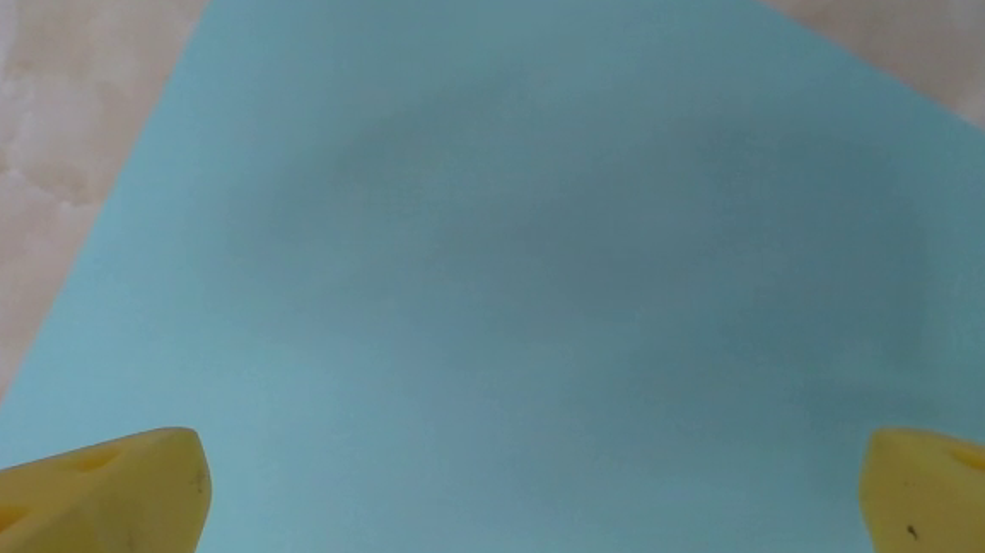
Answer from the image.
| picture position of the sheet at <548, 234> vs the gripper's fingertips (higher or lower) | Higher. |
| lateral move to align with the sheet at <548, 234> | 0.1 inches right. |
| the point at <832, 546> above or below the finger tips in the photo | Below. |
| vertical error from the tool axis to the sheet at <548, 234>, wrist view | 0.6 inches up. |
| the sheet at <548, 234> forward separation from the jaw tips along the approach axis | 1.5 inches. |
